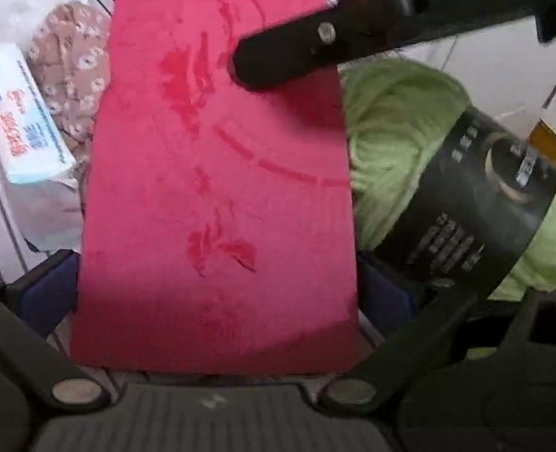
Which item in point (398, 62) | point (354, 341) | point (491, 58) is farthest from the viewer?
point (491, 58)

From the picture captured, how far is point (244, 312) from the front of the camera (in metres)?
0.136

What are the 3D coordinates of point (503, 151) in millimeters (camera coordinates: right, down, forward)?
(76, -21, 141)

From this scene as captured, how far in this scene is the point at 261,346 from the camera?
0.134 meters

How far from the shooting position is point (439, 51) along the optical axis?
0.695 m

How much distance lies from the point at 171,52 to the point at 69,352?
0.111m

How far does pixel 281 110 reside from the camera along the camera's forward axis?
0.151 metres

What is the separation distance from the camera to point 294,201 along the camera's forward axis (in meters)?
0.144

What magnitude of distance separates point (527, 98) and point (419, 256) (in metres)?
1.267

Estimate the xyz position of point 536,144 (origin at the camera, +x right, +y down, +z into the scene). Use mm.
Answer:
(905, -239, 1423)

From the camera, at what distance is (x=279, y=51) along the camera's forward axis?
0.129m

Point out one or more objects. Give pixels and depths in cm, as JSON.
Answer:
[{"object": "sheet", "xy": [206, 168], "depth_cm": 14.7}, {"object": "yarn", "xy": [393, 111], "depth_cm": 15.0}, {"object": "tissue pack", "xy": [24, 124], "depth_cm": 13.4}]

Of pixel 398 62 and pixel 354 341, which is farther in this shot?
pixel 398 62

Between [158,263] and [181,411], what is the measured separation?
3.45 inches

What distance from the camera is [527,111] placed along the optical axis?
124.1 cm

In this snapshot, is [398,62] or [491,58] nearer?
[398,62]

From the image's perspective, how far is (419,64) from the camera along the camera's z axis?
0.533ft

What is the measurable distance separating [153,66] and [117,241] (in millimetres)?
64
